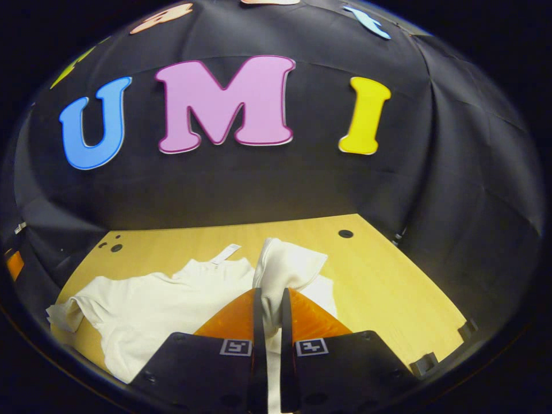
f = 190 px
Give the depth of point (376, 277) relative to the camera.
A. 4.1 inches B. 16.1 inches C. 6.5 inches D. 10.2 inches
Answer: B. 16.1 inches
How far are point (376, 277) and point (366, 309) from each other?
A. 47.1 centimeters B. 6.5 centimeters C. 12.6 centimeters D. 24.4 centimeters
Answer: C. 12.6 centimeters
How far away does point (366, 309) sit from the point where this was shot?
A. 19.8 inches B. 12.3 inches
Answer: B. 12.3 inches
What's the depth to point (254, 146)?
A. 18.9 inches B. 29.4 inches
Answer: A. 18.9 inches
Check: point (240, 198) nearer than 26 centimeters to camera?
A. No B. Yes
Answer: A. No
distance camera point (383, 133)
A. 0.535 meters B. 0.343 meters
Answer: A. 0.535 meters
